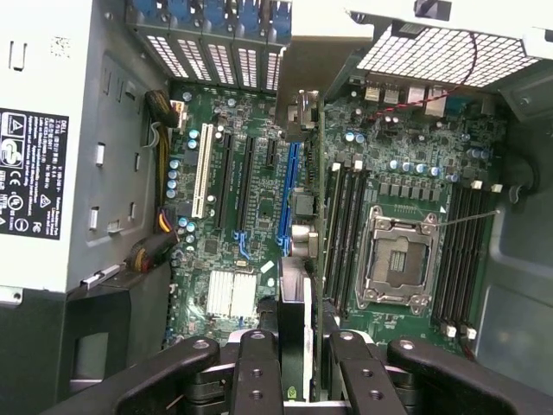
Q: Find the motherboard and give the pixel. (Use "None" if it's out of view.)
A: x=260, y=217
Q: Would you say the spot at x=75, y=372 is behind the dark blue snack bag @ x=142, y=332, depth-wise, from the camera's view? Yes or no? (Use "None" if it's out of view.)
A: None
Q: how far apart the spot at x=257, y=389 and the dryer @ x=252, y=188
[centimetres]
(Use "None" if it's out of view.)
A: None
